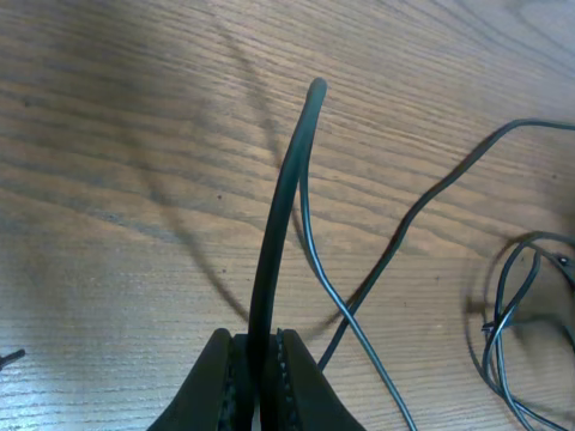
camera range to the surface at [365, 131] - 284 millimetres
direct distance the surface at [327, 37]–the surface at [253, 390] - 255 millimetres
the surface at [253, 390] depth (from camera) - 82 millimetres
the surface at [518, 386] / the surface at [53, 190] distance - 380 millimetres
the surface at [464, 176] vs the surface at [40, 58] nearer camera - The surface at [40, 58]
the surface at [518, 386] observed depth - 340 millimetres
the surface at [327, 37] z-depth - 275 millimetres
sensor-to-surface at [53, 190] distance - 181 millimetres
